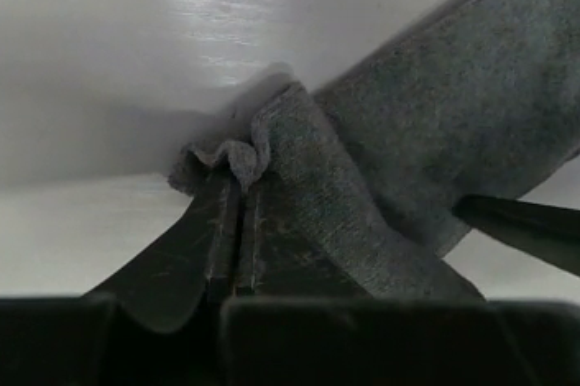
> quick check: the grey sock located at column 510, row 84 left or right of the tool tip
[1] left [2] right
[2] right
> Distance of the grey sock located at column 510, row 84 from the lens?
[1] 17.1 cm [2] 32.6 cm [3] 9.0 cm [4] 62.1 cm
[1] 17.1 cm
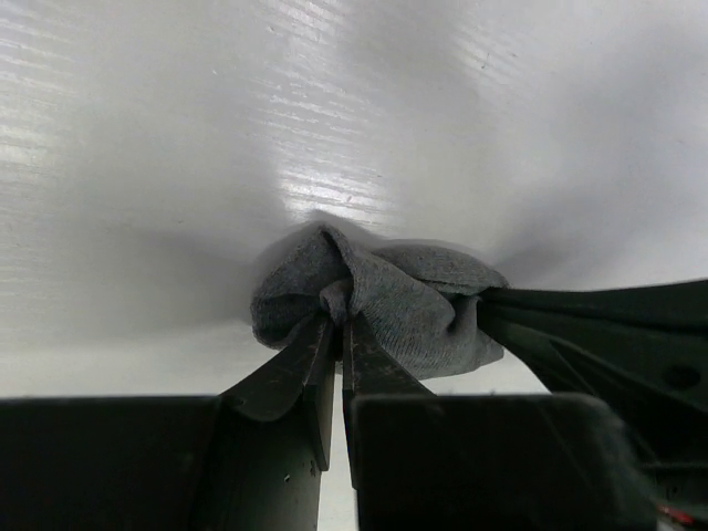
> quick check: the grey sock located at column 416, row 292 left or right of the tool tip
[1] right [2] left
[1] right
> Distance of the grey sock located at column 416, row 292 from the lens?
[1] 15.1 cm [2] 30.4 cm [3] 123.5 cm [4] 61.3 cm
[1] 15.1 cm
